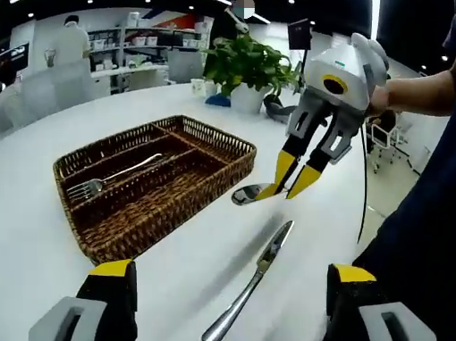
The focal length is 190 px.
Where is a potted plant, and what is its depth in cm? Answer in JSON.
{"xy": [248, 69], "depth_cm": 60.8}
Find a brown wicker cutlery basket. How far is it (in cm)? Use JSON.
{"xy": [117, 223], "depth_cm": 22.5}
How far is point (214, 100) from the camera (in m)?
0.79
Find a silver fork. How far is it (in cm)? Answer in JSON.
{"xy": [87, 189], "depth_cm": 24.5}
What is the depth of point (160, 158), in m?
0.37
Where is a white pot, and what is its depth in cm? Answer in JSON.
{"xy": [246, 98], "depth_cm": 72.2}
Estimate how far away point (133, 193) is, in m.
0.26
